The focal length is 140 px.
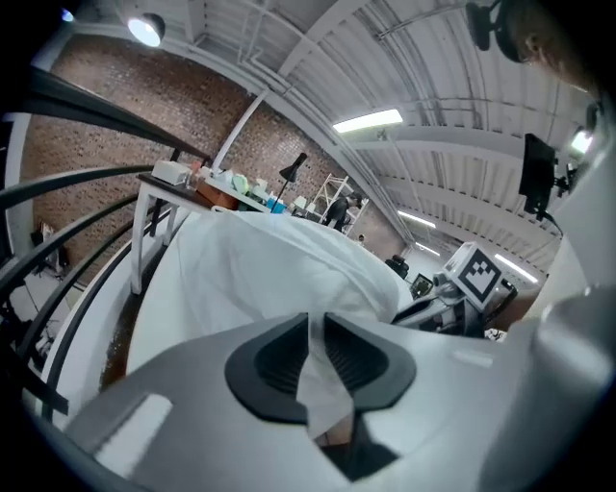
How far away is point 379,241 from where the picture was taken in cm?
548.8

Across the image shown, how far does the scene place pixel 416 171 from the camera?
2649 millimetres

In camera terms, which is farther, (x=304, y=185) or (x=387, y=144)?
(x=304, y=185)

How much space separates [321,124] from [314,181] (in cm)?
121.8

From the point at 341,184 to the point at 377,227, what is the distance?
293.5 cm

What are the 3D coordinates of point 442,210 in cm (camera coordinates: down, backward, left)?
(-89.7, -321.2, -361.2)

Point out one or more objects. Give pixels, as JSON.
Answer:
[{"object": "pillowcase", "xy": [260, 270]}]

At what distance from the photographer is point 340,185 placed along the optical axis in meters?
3.12

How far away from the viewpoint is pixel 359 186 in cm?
390.8

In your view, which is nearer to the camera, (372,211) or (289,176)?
(289,176)

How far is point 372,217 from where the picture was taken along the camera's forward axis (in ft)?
15.46

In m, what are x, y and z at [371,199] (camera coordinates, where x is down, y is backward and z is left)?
(-1.380, -4.310, -1.852)

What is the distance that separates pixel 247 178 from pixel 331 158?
1.95 metres

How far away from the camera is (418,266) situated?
5206 millimetres

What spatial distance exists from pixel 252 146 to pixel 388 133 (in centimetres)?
230.9

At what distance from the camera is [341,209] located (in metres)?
1.98

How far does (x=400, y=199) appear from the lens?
433.4cm

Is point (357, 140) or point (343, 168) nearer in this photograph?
point (357, 140)
